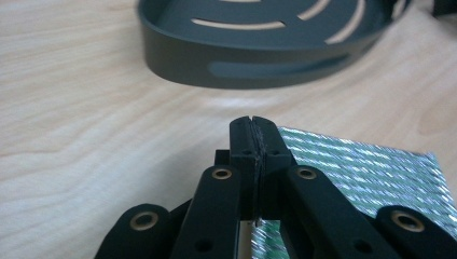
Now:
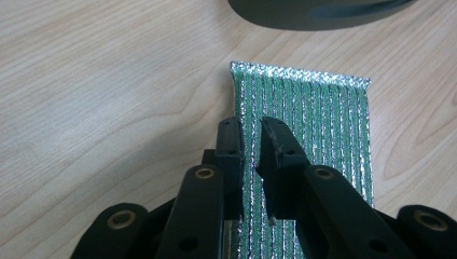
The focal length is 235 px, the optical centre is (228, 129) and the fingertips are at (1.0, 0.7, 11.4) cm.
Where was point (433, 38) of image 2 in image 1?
[355, 105]
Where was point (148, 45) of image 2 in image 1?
[51, 88]
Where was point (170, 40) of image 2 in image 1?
[76, 86]
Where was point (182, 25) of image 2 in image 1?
[93, 75]
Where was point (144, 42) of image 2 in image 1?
[49, 85]
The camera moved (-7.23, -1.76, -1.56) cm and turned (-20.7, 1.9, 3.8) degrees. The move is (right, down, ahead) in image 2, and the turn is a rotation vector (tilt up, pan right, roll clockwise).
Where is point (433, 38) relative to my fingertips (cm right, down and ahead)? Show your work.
Same point in image 1: (355, 105)
Lens distortion: small
Without the rotation = (355, 105) rotated by (20.7, -1.9, -3.8) degrees = (354, 4)
Disparity in x = 354 - 433 = -79 px
Pixels from centre = 354 - 228 = 126 px
Depth = (focal length * move right - pixels from centre * move ahead) / disparity = (235 * (-7.23) - 126 * (-1.56)) / (-79) = (-1699.05 - (-196.56)) / (-79) = -1502.49 / (-79) = 19.0 cm
Right of the camera ~ 16.8 cm
Down from the camera ~ -7.5 cm
From the fingertips = (right, down, depth) - fingertips = (16.8, -7.5, 19.0) - (1.0, 0.7, 11.4) = (15.8, -8.2, 7.6) cm
Is that point where the fingertips would close? no
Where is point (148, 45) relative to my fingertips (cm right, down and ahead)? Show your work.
Same point in image 1: (51, 88)
Lens distortion: small
Without the rotation = (51, 88) rotated by (20.7, -1.9, -3.8) degrees = (7, 3)
Disparity in x = 7 - 148 = -141 px
Pixels from centre = 7 - 228 = -221 px
Depth = (focal length * move right - pixels from centre * move ahead) / disparity = (235 * (-7.23) - (-221) * (-1.56)) / (-141) = (-1699.05 - 344.76) / (-141) = -2043.81 / (-141) = 14.5 cm
Right of the camera = (x - centre x) * depth / focal length = (148 - 228) * 14.5 / 235 = -4.9 cm
Down from the camera = (y - centre y) * depth / focal length = (45 - 129) * 14.5 / 235 = -5.2 cm
From the fingertips = (right, down, depth) - fingertips = (-4.9, -5.2, 14.5) - (1.0, 0.7, 11.4) = (-5.9, -5.9, 3.1) cm
Is that point where the fingertips would close? no
